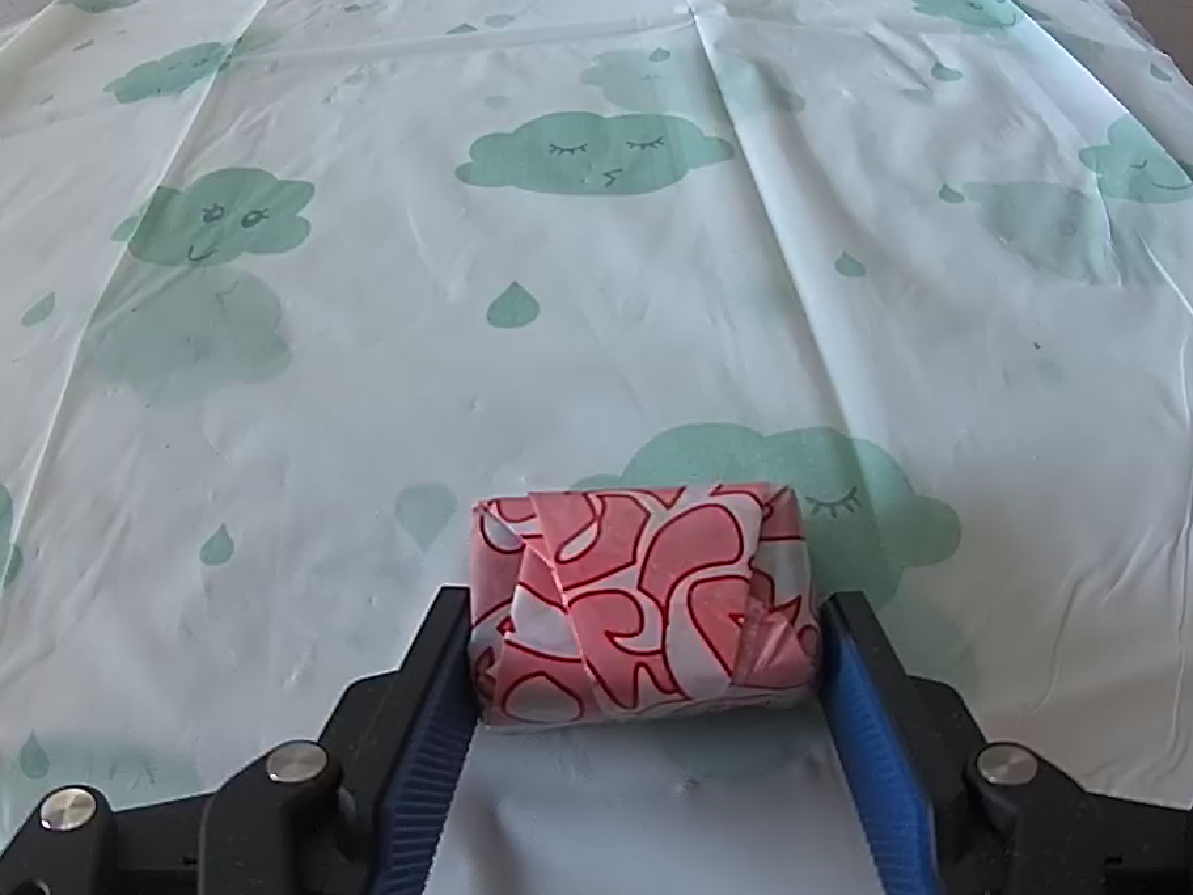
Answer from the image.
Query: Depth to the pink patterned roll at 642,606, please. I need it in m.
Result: 0.105m
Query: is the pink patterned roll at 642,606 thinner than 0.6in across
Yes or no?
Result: No
